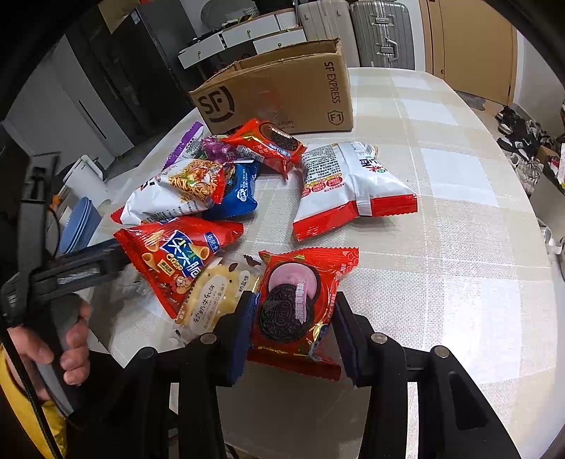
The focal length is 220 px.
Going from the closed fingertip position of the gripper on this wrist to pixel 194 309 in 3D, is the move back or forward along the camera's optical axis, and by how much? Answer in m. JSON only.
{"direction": "forward", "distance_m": 0.031}

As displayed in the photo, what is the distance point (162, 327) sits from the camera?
0.590 ft

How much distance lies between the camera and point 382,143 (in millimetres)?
231

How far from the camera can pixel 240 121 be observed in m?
0.277

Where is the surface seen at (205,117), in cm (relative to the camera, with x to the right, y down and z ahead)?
(-13.6, -20.0, 27.6)

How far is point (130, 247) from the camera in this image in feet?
0.443

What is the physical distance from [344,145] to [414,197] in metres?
0.077

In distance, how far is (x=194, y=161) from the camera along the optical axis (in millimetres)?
184

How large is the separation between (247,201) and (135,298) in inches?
7.28

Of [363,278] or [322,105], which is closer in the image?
[363,278]

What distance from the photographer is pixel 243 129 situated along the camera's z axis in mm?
220

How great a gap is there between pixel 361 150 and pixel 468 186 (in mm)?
133

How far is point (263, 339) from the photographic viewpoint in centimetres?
10.1

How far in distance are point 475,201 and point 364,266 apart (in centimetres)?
14.4

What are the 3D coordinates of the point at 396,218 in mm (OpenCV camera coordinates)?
(90, -23, 174)

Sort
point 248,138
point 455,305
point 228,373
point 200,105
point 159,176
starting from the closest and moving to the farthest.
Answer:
point 228,373 < point 455,305 < point 159,176 < point 248,138 < point 200,105

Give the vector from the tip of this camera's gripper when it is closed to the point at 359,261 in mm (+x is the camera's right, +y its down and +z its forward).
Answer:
(51, -24, 35)

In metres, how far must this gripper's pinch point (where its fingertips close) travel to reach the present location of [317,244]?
0.067

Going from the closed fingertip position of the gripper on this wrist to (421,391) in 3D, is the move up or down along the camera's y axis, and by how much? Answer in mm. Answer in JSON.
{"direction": "down", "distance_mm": 20}

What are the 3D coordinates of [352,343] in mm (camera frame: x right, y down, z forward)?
(23, 38, 76)

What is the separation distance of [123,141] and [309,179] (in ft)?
11.775

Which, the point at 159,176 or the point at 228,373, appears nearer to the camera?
the point at 228,373

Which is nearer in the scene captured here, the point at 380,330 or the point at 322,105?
the point at 380,330

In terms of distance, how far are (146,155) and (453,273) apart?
2.817 m

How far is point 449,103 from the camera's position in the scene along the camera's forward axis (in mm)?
261

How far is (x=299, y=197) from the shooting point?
0.707ft

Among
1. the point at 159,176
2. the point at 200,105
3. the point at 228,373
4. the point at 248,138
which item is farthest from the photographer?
the point at 200,105
